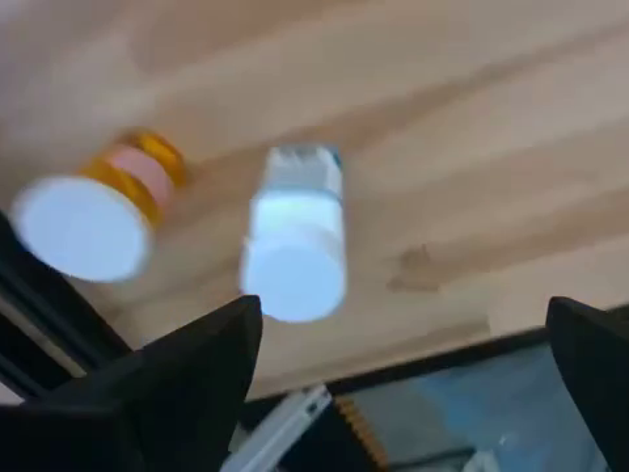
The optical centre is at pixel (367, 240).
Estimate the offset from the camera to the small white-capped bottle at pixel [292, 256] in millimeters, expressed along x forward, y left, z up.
(152, 27, -6)
